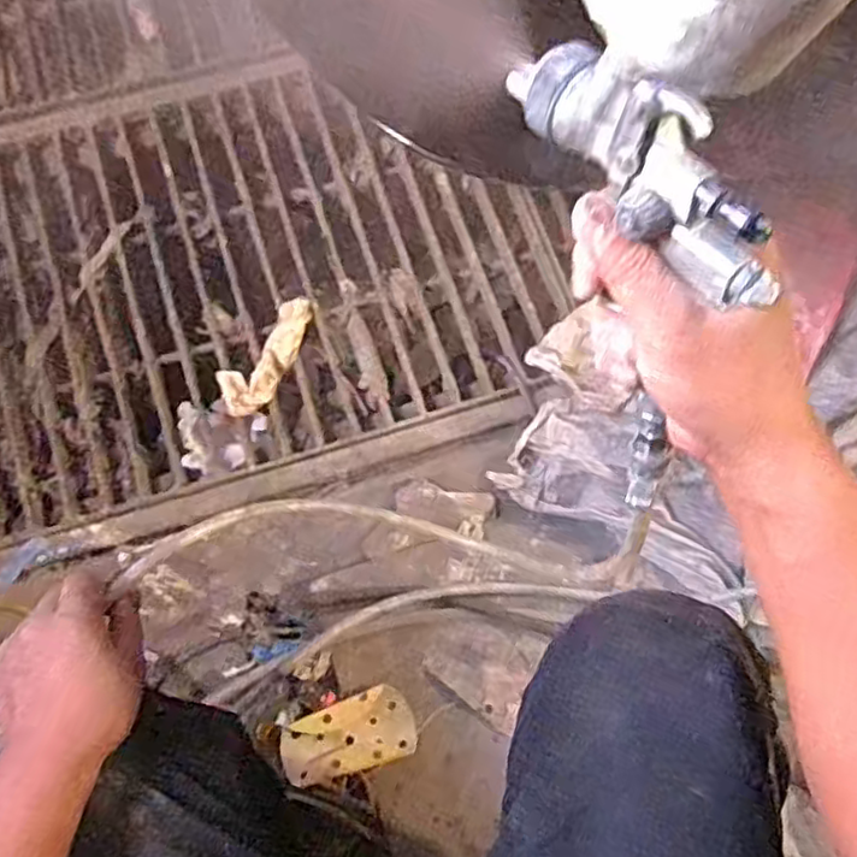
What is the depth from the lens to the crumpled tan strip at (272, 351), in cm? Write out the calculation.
Edges: (314, 310), (224, 406)
Actual span across the line of sight: about 15.7 cm
Span in the image = sqrt((314 - 224)^2 + (406 - 310)^2) = 132 px
Focal length: about 780 px
Depth = focal length * actual span / span in the image = 780 * 15.7 / 132 = 92.8 cm
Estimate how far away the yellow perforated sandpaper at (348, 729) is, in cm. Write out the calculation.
Edges: (280, 766), (413, 712)
Actual span across the line of sight: about 15.6 cm
Span in the image = sqrt((413 - 280)^2 + (766 - 712)^2) = 144 px
Depth = focal length * actual span / span in the image = 780 * 15.6 / 144 = 84.5 cm
